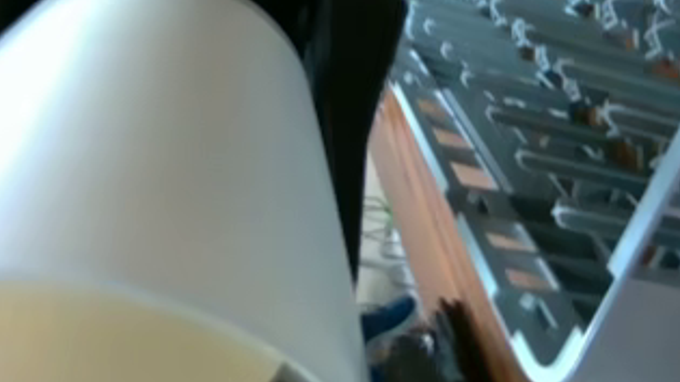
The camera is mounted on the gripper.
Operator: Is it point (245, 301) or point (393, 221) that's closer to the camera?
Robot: point (245, 301)
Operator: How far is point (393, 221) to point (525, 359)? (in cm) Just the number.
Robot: 49.9
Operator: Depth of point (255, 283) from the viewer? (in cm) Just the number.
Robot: 7.5
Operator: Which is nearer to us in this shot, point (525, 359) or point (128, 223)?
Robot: point (128, 223)
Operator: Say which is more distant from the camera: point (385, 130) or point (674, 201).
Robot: point (385, 130)
